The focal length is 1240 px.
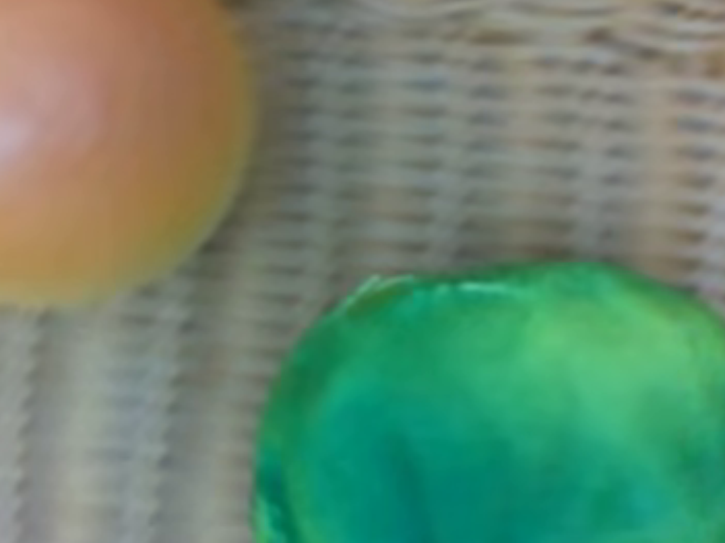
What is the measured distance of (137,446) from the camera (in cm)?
21.7

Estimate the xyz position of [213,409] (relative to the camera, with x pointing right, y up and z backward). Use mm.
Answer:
(-26, -25, -219)

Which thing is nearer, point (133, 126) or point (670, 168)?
point (133, 126)

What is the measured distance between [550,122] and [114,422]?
94 millimetres

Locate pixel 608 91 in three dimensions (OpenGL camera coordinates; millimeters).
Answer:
(44, 32, -228)

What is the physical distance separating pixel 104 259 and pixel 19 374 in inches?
1.56

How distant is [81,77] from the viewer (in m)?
0.175

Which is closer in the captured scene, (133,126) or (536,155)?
(133,126)

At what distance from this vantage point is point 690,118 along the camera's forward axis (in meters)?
0.228

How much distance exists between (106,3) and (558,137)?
0.088 m

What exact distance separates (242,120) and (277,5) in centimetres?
3.8

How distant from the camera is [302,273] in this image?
0.727 ft

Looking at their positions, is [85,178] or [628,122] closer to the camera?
[85,178]

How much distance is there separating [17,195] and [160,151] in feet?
0.071

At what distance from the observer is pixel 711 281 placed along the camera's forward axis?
8.93 inches

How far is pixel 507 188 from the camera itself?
0.740 feet

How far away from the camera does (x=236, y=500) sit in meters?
0.218

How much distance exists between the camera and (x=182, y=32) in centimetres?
18.5

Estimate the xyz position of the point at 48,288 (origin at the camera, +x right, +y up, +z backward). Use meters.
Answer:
(-0.049, -0.003, -0.192)

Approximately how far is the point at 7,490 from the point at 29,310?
0.032 meters

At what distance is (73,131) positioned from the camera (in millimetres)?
175
